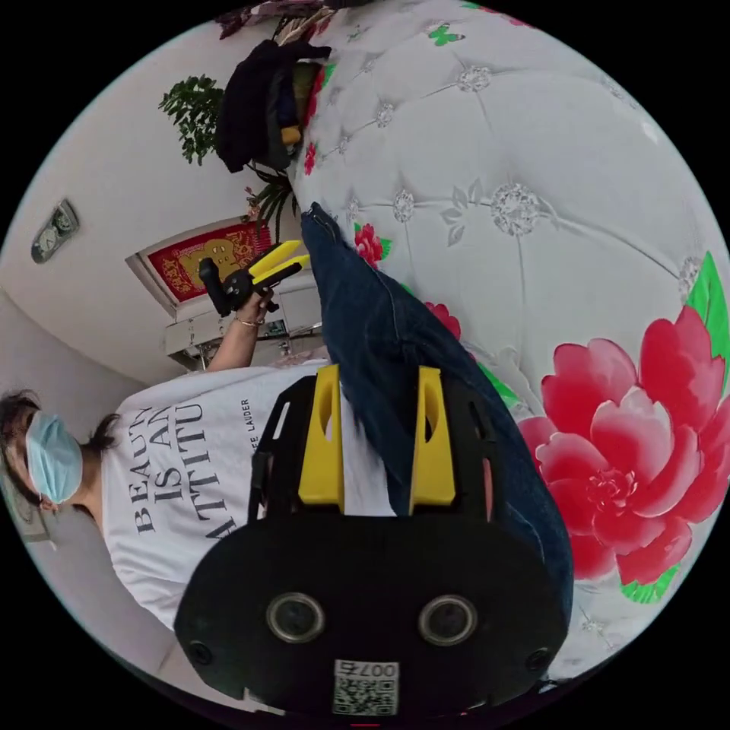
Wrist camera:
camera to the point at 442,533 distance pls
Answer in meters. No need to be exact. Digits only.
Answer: 0.04
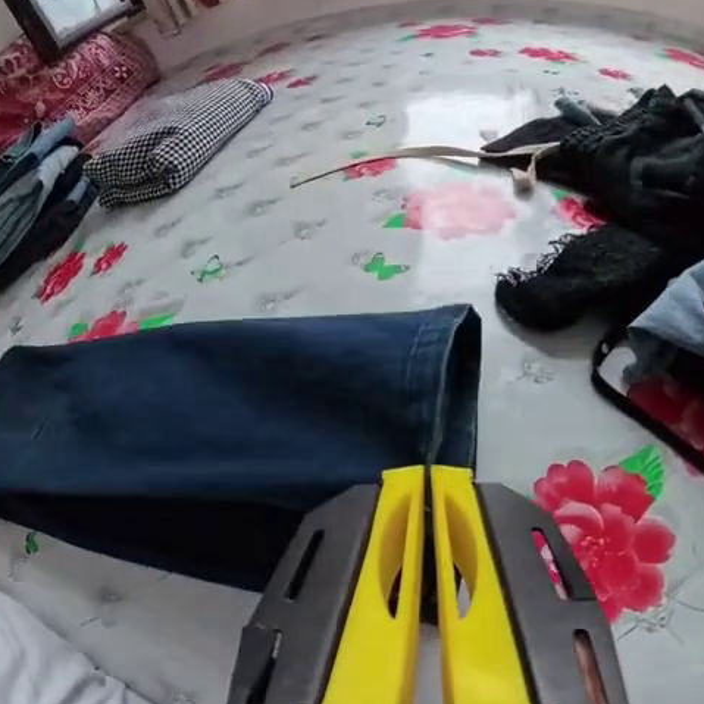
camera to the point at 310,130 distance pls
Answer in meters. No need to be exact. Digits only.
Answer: 0.87
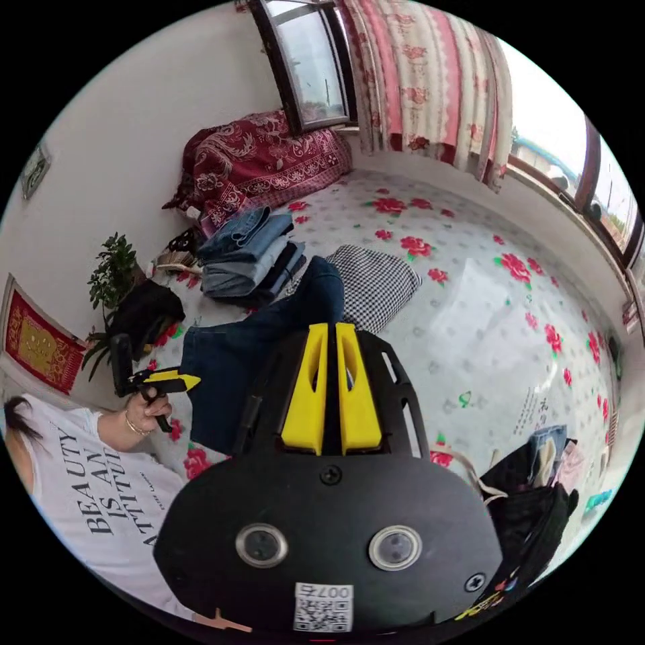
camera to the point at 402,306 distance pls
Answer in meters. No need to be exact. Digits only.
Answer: 0.58
